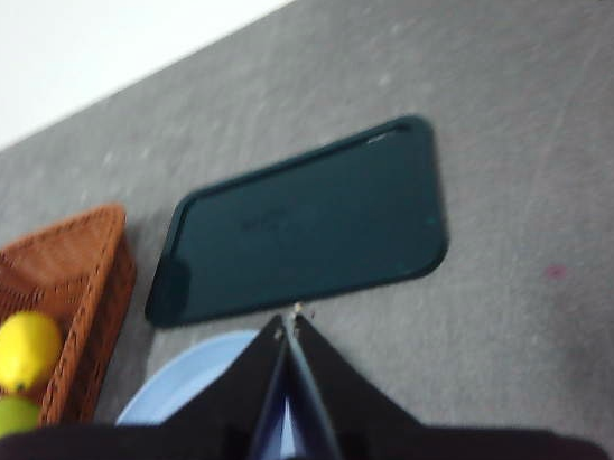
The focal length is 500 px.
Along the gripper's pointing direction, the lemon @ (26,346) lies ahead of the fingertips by 0.255 metres.
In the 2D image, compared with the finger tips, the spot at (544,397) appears lower.
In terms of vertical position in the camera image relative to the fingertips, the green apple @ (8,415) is further down.
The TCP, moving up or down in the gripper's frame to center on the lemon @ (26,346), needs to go 0.171 metres down.
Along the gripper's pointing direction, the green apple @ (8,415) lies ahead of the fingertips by 0.186 metres.
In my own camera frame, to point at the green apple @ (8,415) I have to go down.
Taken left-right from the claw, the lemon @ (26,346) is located 0.218 metres to the left.
